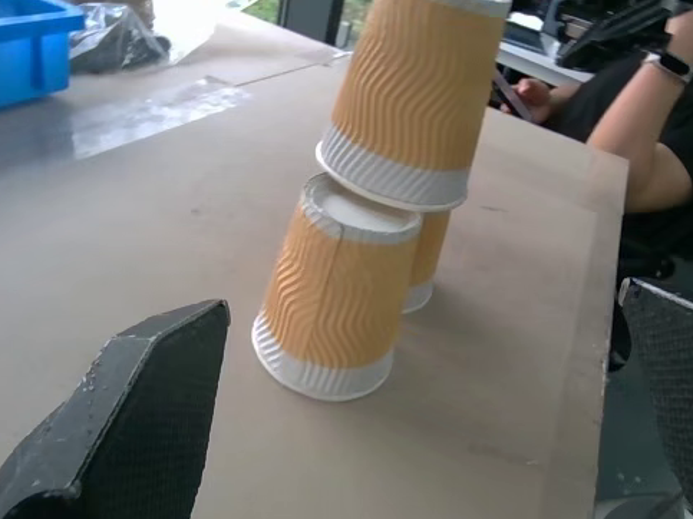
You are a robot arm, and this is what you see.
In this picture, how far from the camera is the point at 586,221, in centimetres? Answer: 48.0 centimetres
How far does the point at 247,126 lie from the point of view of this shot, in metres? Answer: 0.490 metres
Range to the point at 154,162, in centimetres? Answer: 39.9 centimetres
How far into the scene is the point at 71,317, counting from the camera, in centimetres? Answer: 25.6 centimetres
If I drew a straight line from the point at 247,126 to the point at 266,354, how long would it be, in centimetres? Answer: 28.1 centimetres
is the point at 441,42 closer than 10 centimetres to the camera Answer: no
